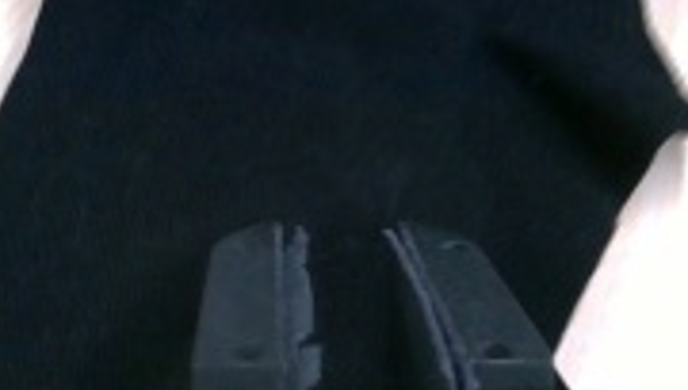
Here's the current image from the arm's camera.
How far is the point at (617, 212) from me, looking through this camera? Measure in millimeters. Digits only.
164
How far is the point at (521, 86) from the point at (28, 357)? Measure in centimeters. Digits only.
11.5
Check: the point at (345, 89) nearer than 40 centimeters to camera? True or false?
True.
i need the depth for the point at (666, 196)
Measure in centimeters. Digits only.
17.7
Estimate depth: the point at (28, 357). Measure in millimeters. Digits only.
96
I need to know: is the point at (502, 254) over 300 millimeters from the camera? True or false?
False.
